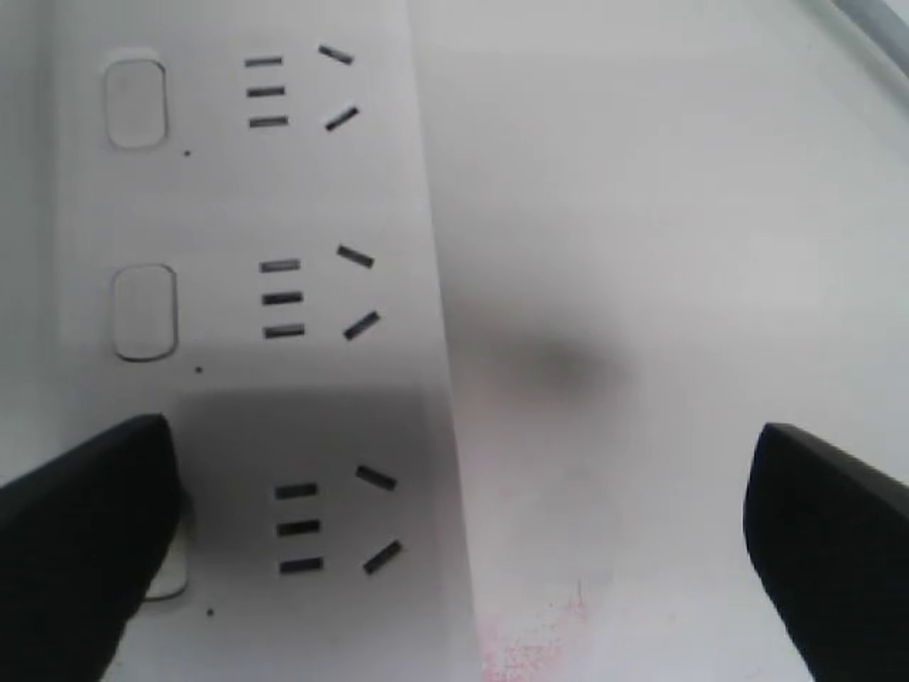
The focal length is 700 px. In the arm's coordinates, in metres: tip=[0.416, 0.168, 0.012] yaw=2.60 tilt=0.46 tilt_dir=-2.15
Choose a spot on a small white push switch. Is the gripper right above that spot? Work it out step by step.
Small white push switch: at (134, 84)
Going straight down, the gripper lands at: (460, 506)
Offset right in the image ~ -0.061 m
Offset up in the image ~ 0.075 m
Image right, in the arm's axes = (cos(yaw), sin(yaw)) = (cos(2.60), sin(2.60)) = (-0.857, 0.516)
Image up, in the arm's axes = (-sin(yaw), cos(yaw)) = (-0.516, -0.857)
Move = offset right * image right + offset up * image up = -0.061 * (-0.857, 0.516) + 0.075 * (-0.516, -0.857) = (0.014, -0.096) m
Goal = tip + move = (0.416, 0.168) + (0.014, -0.096) = (0.430, 0.072) m
Distance to move = sqrt(0.014**2 + (-0.096)**2) = 0.097 m
Lined up (within 0.02 m)? 0.097 >= 0.02, so no
